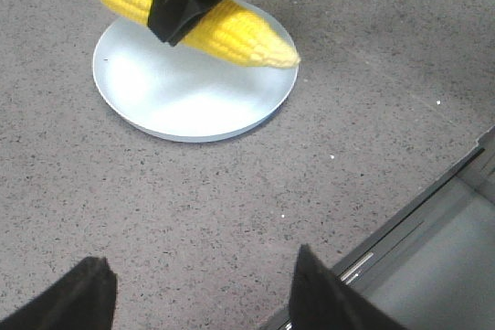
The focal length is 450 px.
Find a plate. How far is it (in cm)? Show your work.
Location: (179, 93)
Edges: (93, 64), (270, 114)
Apparent span = sqrt((270 - 93)^2 + (114 - 64)^2) = 184 px
True span: about 16.3 cm
Distance from the camera = focal length * true span / apparent span = 450 * 16.3 / 184 = 39.9 cm
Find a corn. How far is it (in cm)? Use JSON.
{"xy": [232, 33], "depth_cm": 33.5}
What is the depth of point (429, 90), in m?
0.406
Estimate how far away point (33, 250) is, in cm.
32.2
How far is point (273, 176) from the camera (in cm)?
35.5
